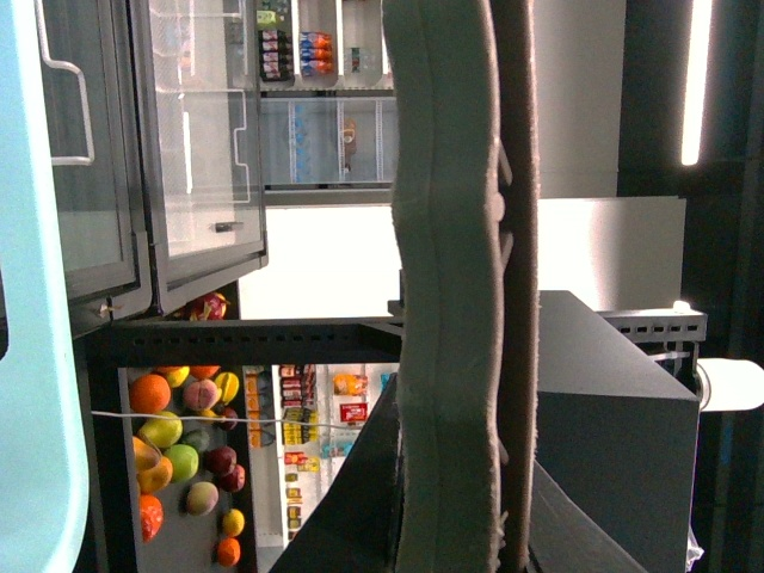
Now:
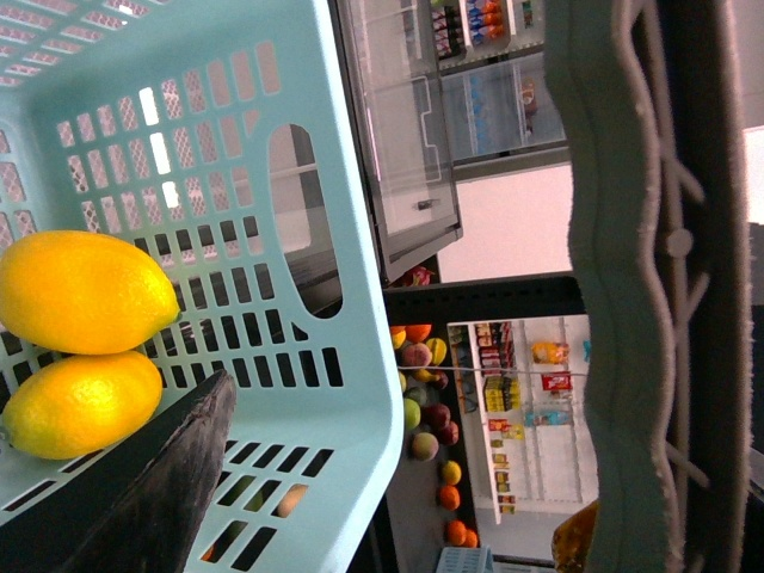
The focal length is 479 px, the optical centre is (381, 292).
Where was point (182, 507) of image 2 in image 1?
on the gripper
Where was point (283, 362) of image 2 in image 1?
out of view
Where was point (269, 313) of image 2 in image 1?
out of view
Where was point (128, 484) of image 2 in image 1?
on the gripper
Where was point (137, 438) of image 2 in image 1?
on the gripper
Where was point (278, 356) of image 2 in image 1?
out of view
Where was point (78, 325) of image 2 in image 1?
out of view
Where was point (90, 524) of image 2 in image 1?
on the gripper
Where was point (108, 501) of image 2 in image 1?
on the gripper
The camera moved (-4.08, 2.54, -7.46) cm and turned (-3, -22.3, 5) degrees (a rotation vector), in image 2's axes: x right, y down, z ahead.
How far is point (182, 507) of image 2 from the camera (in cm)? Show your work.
Same point in image 1: it moves with the camera, so can't triangulate
Depth by eye ~ 7.9 cm
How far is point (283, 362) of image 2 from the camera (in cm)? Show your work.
Same point in image 1: out of view, so can't triangulate
Depth by eye ~ 30.1 cm
